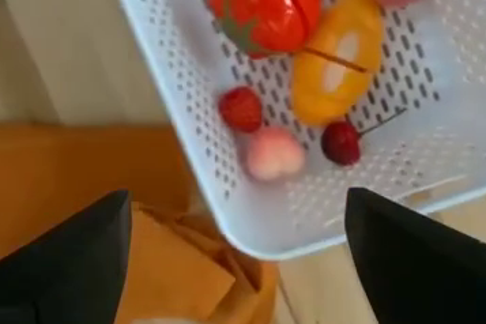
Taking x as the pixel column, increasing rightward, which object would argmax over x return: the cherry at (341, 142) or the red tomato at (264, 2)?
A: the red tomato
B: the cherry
B

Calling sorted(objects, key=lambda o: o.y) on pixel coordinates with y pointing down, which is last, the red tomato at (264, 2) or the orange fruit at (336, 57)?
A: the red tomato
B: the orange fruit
B

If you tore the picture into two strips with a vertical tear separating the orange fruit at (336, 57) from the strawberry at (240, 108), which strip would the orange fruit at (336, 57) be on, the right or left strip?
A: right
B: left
A

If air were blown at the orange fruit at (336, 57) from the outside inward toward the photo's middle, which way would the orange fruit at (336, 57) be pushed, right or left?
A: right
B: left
B

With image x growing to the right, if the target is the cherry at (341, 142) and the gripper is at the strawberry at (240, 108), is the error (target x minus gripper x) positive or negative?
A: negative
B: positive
B

